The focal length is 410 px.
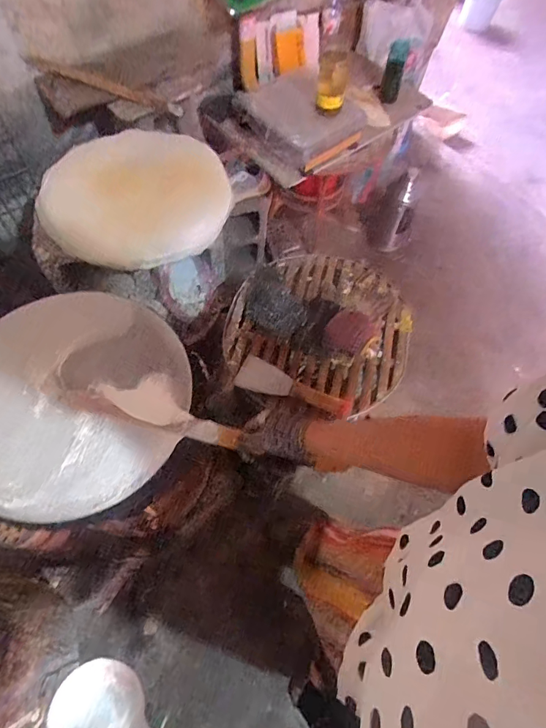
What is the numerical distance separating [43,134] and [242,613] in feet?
5.23

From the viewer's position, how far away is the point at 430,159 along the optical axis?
1907mm

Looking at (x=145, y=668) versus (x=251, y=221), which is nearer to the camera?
(x=145, y=668)

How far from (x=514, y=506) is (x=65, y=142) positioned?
4.764 ft

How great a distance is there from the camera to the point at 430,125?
1.93 meters

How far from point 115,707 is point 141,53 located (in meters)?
1.42

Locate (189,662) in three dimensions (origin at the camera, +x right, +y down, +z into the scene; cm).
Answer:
(-25.2, 90.0, 124.8)

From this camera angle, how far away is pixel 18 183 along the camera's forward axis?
1.26 metres

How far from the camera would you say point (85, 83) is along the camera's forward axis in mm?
1023

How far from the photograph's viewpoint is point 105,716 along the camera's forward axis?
0.46m

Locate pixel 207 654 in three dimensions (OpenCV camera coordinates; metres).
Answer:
(-0.199, 0.888, 1.265)

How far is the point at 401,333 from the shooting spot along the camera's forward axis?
2.854 feet

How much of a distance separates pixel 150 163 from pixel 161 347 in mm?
424

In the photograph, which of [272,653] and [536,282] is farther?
[536,282]

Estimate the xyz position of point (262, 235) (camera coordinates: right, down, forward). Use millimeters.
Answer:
(-42, -508, 1643)

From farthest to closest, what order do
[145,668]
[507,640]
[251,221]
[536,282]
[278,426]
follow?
[536,282] → [251,221] → [145,668] → [278,426] → [507,640]

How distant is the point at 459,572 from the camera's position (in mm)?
275

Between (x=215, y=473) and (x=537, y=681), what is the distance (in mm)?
986

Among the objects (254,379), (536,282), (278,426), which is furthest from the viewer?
(536,282)

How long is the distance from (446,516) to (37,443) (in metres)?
0.58

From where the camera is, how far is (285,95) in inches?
49.33

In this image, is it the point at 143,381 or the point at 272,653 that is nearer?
the point at 143,381

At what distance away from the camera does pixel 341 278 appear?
36.29 inches
